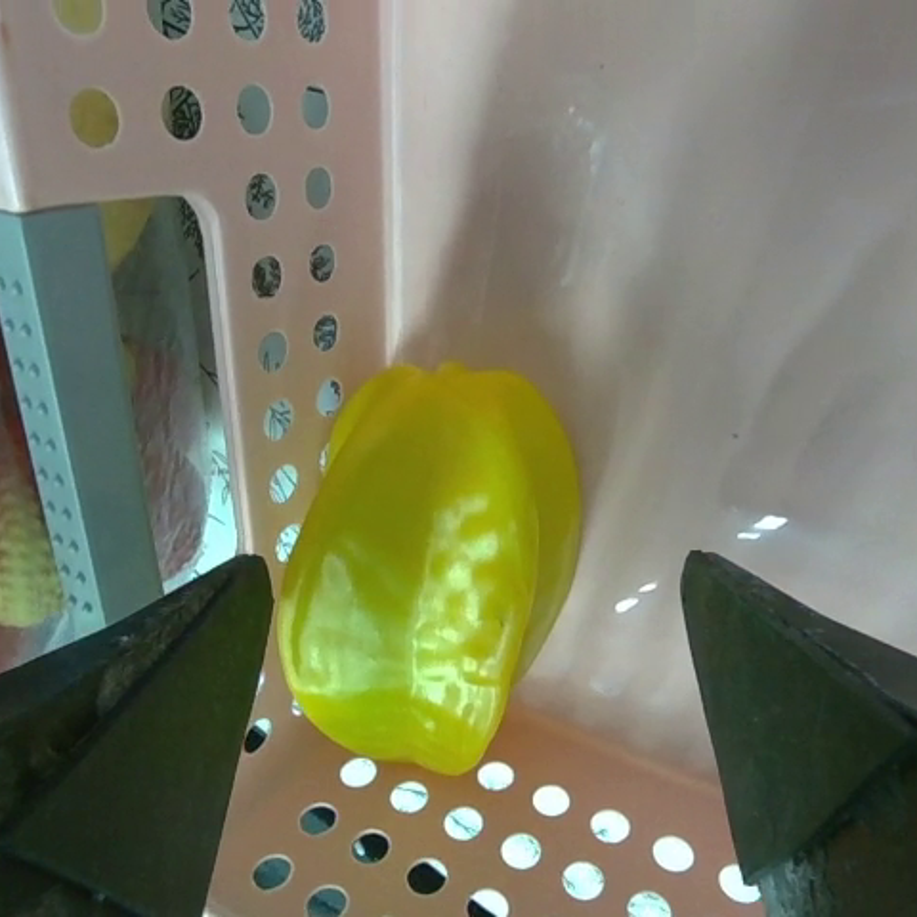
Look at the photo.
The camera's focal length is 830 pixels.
The straight-line distance between the gripper tips and the yellow toy pepper at pixel [434, 554] is 0.9cm.
